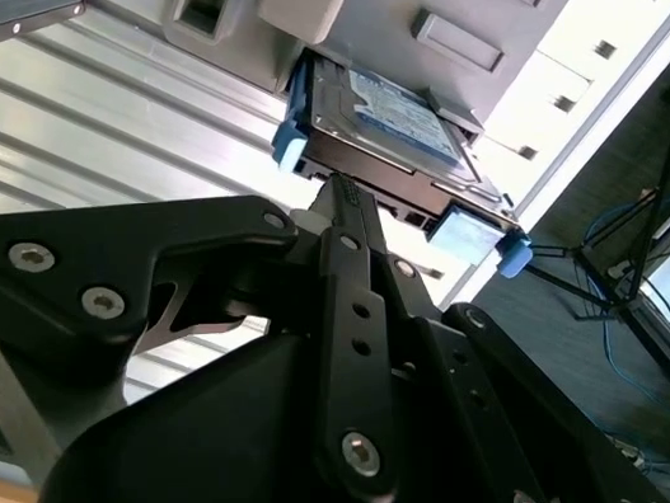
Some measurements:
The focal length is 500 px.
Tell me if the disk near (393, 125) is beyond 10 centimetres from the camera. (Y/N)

Y.

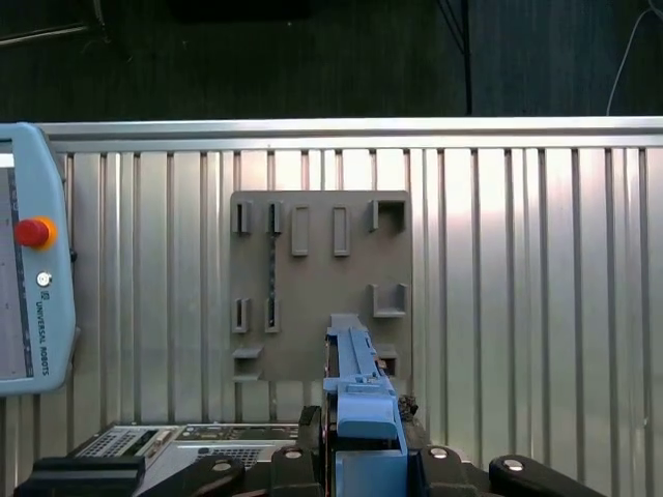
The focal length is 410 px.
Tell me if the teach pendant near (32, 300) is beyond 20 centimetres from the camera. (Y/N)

Y.

